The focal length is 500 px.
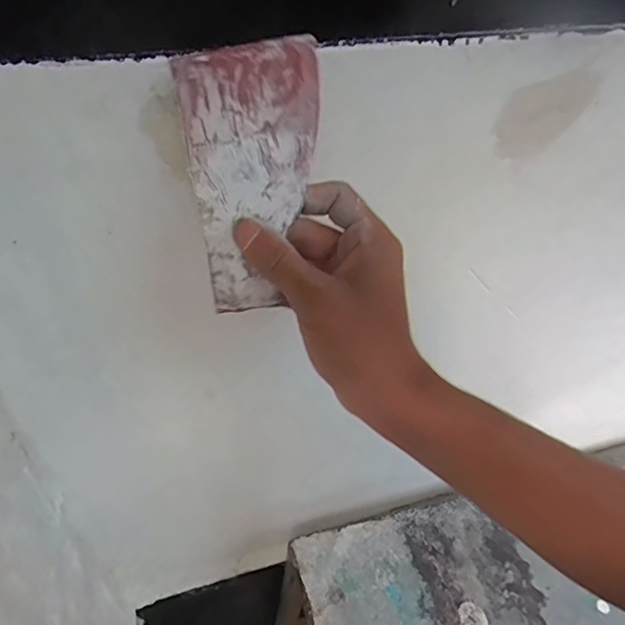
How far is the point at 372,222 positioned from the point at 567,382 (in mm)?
539

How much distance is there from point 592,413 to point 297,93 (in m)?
0.755

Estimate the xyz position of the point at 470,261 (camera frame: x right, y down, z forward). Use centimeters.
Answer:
(14.1, -4.5, 45.1)

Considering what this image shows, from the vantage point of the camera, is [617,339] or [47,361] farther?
[617,339]

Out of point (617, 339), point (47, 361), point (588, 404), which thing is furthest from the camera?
point (588, 404)

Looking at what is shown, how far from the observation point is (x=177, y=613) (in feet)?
3.392

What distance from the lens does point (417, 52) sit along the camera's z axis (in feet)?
0.980

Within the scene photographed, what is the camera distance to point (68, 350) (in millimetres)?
386

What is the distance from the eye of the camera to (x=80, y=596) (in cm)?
53.0

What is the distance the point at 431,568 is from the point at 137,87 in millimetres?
673

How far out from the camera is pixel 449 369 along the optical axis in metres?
0.527

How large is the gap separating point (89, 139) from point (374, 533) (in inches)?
24.71

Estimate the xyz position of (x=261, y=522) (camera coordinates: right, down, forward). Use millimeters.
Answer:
(-78, 326, 784)

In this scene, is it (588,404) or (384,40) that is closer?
(384,40)

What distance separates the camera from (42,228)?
0.308 metres

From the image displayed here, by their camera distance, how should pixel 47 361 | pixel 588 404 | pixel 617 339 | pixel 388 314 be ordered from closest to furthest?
pixel 388 314 → pixel 47 361 → pixel 617 339 → pixel 588 404

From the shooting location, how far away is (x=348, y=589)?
2.145ft

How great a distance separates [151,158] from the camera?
29.4 cm

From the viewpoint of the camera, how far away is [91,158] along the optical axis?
0.935 feet

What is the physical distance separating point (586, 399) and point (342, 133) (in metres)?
0.633

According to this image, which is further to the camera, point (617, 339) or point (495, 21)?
point (617, 339)

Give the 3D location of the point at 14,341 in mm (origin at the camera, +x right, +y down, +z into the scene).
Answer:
(-216, 21, 366)

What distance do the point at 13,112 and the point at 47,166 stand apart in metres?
0.031
